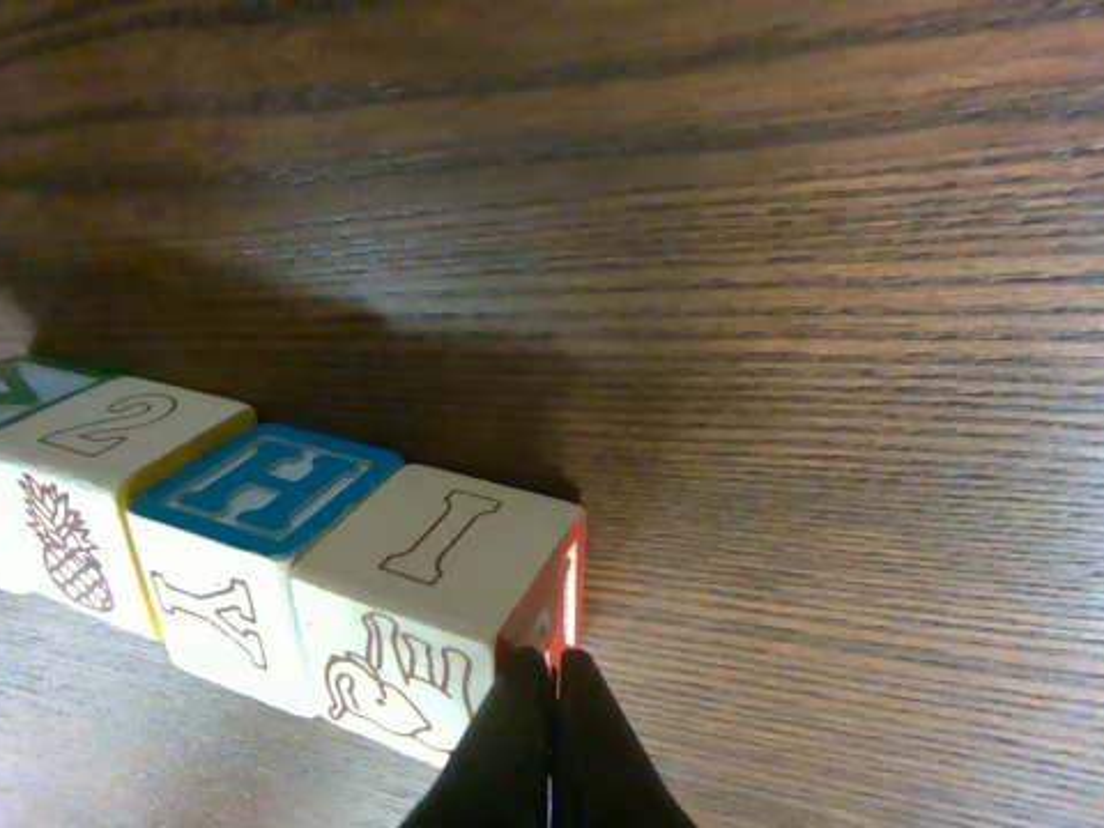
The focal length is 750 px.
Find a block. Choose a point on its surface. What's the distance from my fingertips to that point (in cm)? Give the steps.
Where the fingertips would meet: pixel (543, 685), depth ≈ 9.5 cm
Block: pixel (233, 518), depth ≈ 10.5 cm
Forward = object depth - fingertip depth = 10.5 - 9.5 = 1.0 cm
Right of the fingertips ≈ -4.4 cm
Down from the fingertips ≈ -2.0 cm
Distance = sqrt(forward^2 + right^2 + down^2) = sqrt(1.0^2 + (-4.4)^2 + (-2.0)^2) = 4.9 cm
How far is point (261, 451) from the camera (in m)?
0.122
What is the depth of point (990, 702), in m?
0.101
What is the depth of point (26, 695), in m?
0.220
